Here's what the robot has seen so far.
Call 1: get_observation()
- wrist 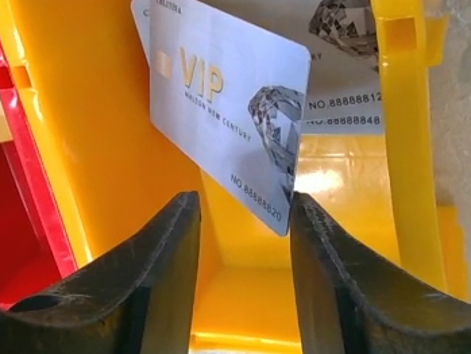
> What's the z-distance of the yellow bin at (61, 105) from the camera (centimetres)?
17
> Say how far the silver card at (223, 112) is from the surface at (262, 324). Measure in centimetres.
11
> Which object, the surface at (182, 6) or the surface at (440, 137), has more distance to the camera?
surface at (440, 137)
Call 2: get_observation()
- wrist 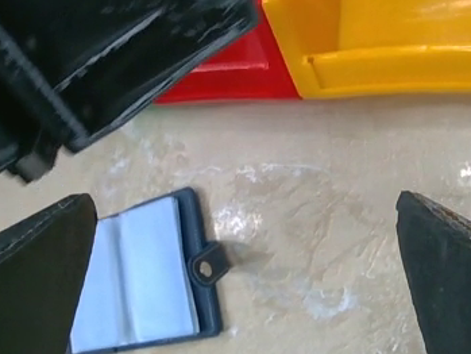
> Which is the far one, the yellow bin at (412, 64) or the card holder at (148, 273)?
card holder
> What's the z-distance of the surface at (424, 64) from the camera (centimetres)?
26
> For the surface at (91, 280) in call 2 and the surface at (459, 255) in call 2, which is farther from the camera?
surface at (91, 280) in call 2
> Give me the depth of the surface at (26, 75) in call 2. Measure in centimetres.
17
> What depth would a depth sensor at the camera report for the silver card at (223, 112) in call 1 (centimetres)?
16
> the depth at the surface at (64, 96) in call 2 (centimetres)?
18
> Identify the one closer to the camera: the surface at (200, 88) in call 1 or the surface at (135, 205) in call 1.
surface at (200, 88) in call 1
